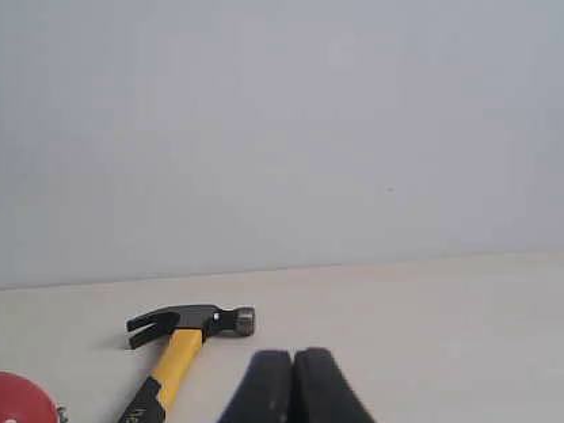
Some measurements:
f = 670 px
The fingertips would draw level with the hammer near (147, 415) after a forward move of 283 mm.
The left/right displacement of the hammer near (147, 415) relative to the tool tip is 94 mm to the left.
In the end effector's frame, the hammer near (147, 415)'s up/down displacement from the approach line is 217 mm down.
